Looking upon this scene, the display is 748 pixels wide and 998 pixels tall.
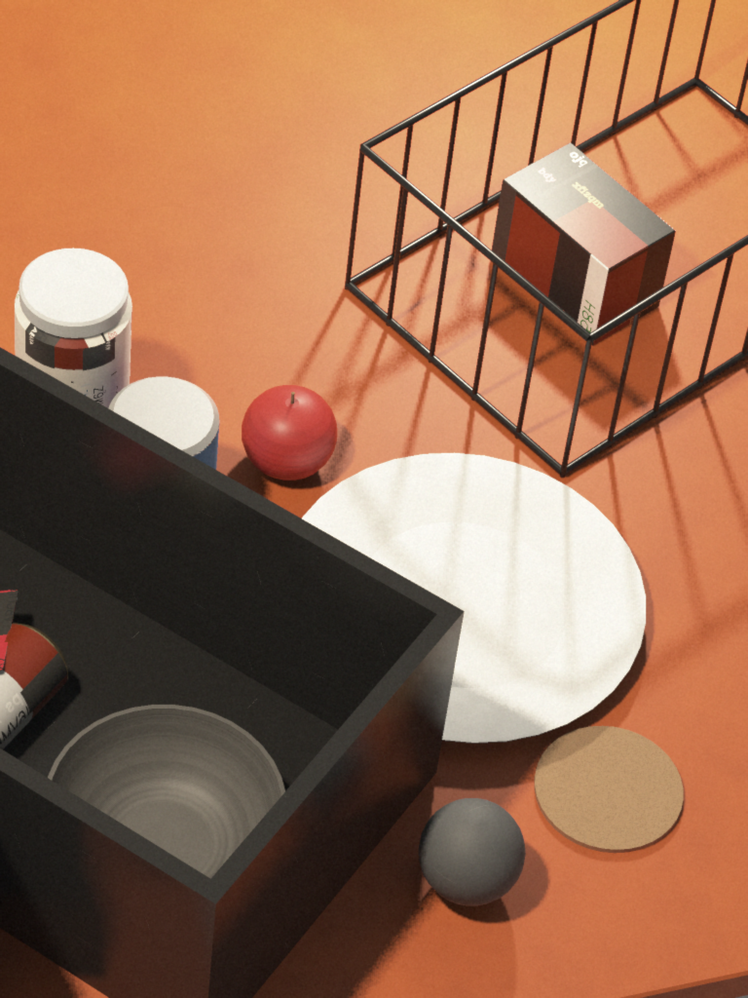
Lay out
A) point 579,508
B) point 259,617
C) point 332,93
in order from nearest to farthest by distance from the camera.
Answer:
1. point 259,617
2. point 579,508
3. point 332,93

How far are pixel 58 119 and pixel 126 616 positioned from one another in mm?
485

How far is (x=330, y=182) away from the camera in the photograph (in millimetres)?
2353

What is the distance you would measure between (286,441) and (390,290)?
17.9cm

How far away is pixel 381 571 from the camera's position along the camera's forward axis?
6.213 ft

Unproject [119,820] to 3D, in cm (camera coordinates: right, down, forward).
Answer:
(-16.1, 20.2, 195.6)

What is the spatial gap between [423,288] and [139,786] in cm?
49.9

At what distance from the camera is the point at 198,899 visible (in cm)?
173.8

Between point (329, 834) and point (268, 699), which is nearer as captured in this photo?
point (329, 834)

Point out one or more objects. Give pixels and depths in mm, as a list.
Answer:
- plate [508, 581]: 2111 mm
- box [581, 238]: 2222 mm

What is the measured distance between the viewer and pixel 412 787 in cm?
197.5

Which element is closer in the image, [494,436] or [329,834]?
[329,834]

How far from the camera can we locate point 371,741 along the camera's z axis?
184.2cm

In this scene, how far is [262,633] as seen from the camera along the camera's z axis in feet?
6.563

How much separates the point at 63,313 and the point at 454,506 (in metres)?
0.309

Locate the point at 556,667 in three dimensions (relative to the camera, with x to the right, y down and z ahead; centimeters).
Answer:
(12.1, 11.2, 206.3)

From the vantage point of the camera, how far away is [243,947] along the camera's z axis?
182.1cm

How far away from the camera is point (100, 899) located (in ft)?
5.924
